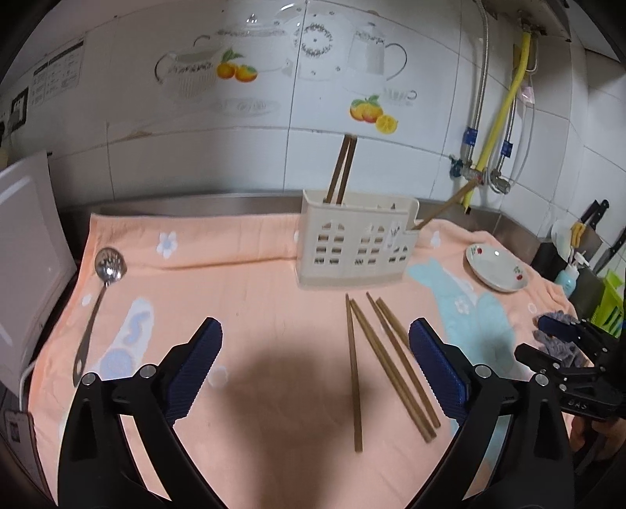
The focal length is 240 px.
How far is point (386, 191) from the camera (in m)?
0.463
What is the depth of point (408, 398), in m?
0.227
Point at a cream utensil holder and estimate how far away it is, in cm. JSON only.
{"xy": [354, 245], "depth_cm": 34.2}
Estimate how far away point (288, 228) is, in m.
0.405
